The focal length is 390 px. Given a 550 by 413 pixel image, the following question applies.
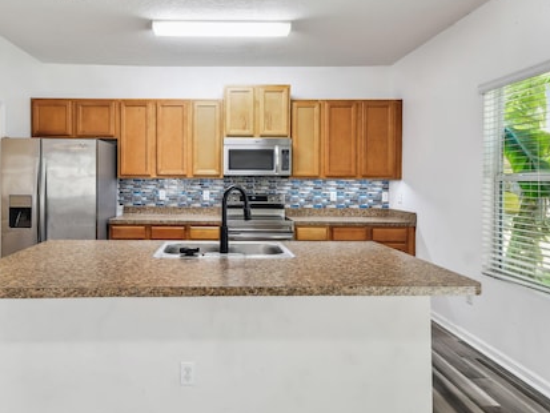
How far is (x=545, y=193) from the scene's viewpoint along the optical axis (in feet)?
8.67

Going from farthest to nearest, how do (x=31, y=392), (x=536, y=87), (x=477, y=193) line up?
1. (x=477, y=193)
2. (x=536, y=87)
3. (x=31, y=392)

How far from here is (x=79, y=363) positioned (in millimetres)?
1736

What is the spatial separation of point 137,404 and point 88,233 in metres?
2.19

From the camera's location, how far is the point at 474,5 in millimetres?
3034

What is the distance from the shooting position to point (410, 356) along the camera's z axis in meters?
1.95

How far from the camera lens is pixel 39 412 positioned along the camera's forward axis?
173cm

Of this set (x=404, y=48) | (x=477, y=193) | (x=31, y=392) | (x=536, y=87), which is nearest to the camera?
(x=31, y=392)

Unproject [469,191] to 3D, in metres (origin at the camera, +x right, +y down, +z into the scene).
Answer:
(1.49, -0.13, 3.31)

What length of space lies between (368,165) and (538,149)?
1.89 metres

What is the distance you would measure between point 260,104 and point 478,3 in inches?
80.0

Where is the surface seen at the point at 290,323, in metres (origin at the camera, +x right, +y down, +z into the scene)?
(0.06, 0.53, 1.86)

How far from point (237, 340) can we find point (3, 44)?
3.48 metres

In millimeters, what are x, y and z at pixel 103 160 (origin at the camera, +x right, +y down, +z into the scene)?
(-1702, -454, 3680)

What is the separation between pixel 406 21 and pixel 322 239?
82.7 inches

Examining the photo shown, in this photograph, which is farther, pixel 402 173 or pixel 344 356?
pixel 402 173

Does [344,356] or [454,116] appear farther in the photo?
[454,116]

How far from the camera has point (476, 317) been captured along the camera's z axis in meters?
3.20

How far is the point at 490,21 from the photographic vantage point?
2.97 meters

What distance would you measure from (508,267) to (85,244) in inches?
111

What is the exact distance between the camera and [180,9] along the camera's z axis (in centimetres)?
281

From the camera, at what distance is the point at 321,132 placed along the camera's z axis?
14.3 ft

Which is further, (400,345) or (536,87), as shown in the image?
(536,87)
